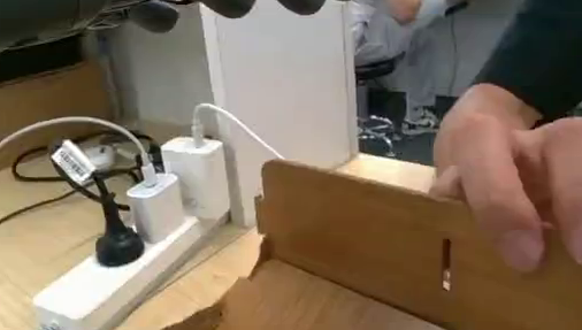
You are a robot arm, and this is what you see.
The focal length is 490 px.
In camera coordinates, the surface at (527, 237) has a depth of 17 cm.
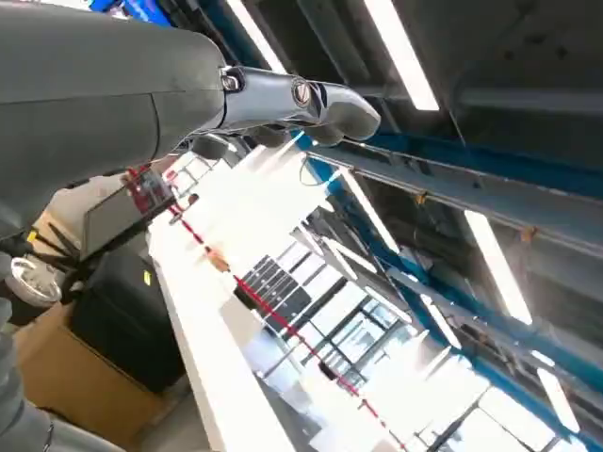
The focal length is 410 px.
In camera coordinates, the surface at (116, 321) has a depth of 61 cm.
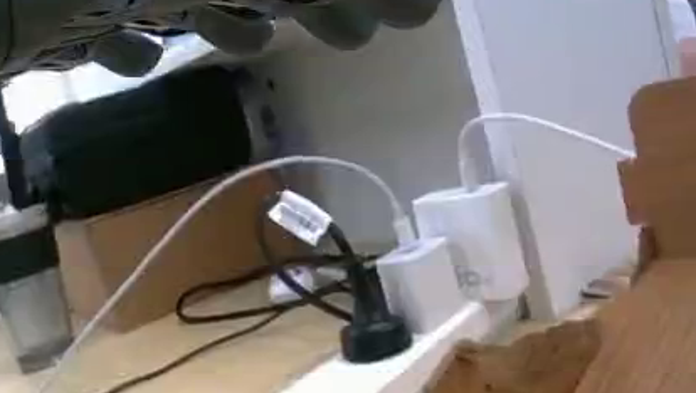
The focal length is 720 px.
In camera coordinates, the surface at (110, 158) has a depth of 69 cm.
